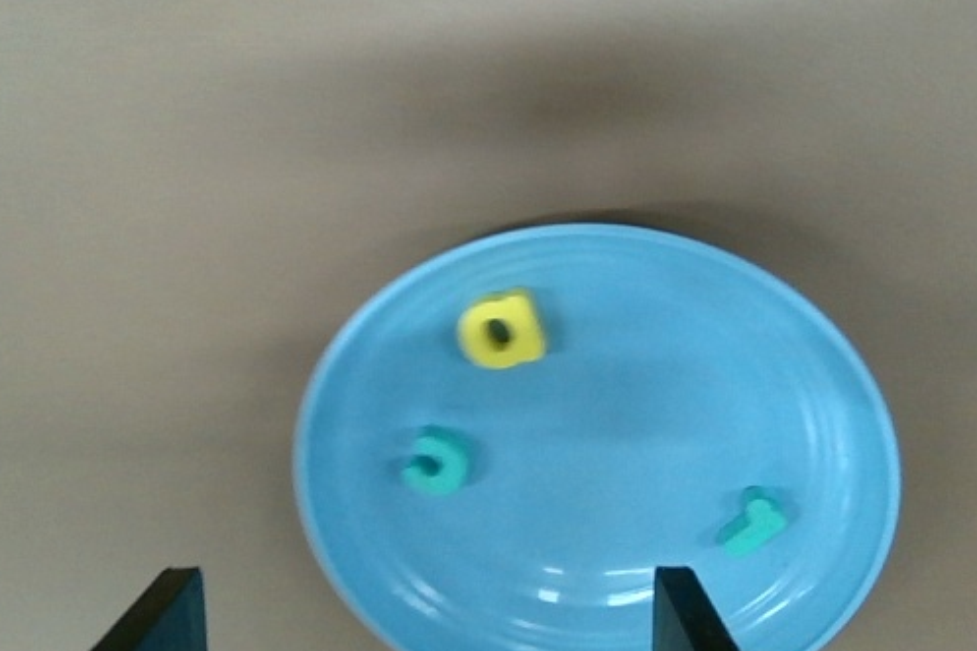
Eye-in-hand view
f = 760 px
- the blue plate located at (x=698, y=423) lateral side: Right
- the blue plate located at (x=698, y=423) distance to camera: 0.259m
- Gripper-view vertical move to the blue plate located at (x=698, y=423): Up
